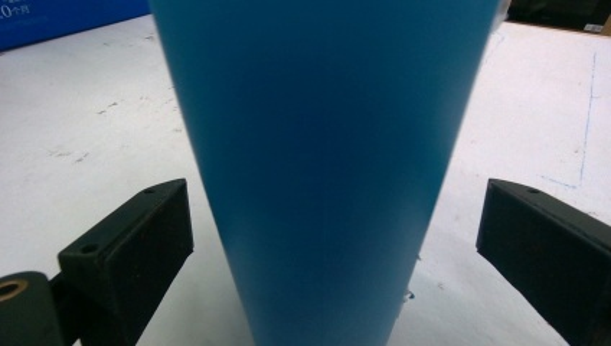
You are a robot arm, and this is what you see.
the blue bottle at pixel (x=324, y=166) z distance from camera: 41 mm
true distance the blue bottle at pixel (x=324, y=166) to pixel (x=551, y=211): 61 mm
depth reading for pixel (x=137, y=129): 194 mm
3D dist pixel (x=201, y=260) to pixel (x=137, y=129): 113 mm
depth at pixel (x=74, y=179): 161 mm
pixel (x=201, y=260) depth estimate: 123 mm
